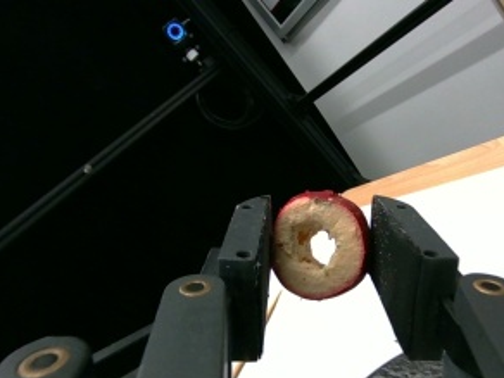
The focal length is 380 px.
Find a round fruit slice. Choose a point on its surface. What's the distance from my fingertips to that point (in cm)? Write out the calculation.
Where the fingertips would meet: at (321, 235), depth ≈ 11.2 cm
Round fruit slice: at (316, 211), depth ≈ 10.6 cm
Ahead = object depth - fingertip depth = 10.6 - 11.2 = -0.6 cm
Right of the fingertips ≈ -0.2 cm
Down from the fingertips ≈ -0.7 cm
Total distance = √(ahead² + right² + down²) = √((-0.6)² + (-0.2)² + (-0.7)²) = 0.9 cm
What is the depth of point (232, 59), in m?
1.478
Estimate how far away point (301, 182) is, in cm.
171.9
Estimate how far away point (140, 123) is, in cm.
135.9
